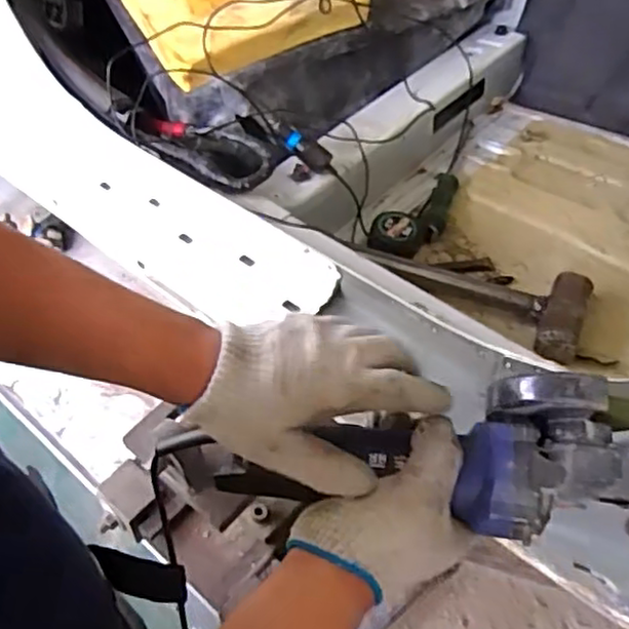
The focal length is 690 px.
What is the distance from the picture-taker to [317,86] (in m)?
0.94

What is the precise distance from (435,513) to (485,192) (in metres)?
0.61

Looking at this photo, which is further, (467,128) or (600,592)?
(467,128)

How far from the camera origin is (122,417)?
3.703ft

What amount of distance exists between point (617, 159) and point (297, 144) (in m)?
0.46

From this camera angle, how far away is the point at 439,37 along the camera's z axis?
103.3 centimetres

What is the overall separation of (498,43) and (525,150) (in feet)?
0.61

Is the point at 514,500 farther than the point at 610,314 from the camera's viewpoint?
No

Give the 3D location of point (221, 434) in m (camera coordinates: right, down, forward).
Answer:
(-0.062, 0.077, 0.441)

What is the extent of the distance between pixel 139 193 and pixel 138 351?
410 millimetres

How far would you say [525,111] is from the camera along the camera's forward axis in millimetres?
1086

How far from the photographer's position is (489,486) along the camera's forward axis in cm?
45.8

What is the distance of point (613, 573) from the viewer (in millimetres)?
562

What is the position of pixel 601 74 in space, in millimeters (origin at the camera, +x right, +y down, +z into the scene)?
(404, -345, 1032)

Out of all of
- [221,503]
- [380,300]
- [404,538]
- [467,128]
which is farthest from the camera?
[467,128]

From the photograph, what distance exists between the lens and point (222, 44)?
32.61 inches

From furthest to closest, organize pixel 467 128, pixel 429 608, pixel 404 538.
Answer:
pixel 467 128 > pixel 429 608 > pixel 404 538

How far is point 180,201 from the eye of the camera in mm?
765

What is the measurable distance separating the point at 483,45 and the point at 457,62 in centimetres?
7.0

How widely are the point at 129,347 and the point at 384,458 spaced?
0.19m

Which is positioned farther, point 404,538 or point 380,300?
point 380,300

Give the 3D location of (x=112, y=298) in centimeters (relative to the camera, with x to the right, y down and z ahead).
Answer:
(-13.7, -1.1, 45.0)

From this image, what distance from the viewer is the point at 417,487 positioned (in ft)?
1.46
